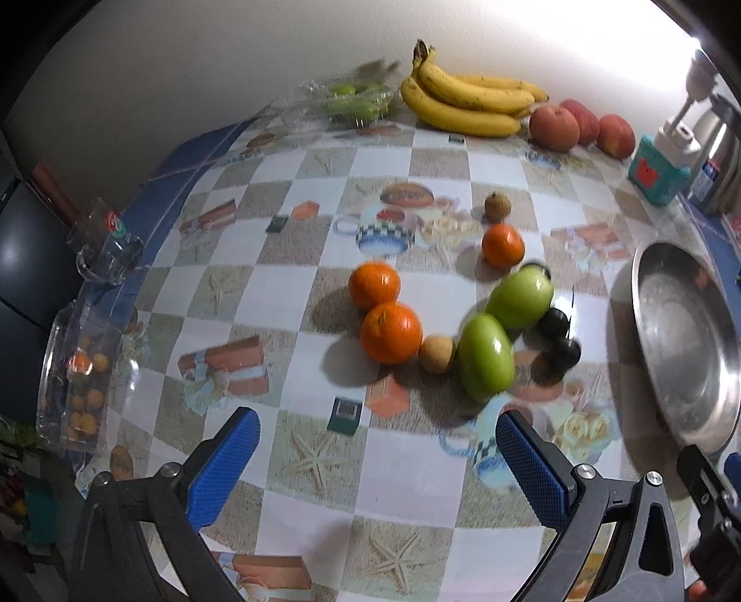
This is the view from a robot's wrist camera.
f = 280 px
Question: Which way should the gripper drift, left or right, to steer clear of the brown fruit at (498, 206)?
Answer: left

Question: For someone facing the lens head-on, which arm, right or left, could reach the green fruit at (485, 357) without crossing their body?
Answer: left

